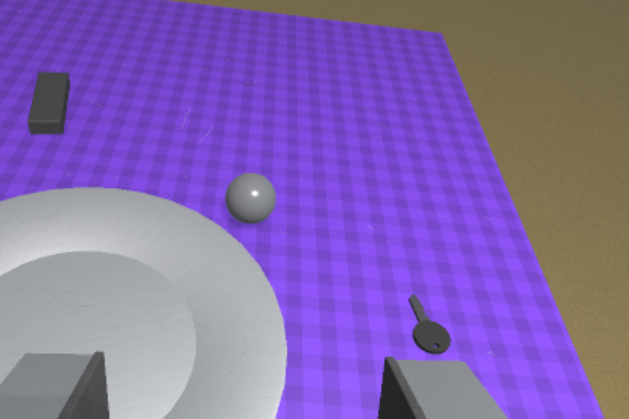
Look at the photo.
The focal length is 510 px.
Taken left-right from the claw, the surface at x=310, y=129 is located 6 centimetres to the right.
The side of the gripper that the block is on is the left.
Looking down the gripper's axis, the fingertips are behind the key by 23 centimetres.
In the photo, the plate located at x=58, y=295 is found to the left of the gripper.
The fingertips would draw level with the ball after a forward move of 28 centimetres.
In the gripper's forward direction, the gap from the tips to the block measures 40 centimetres.
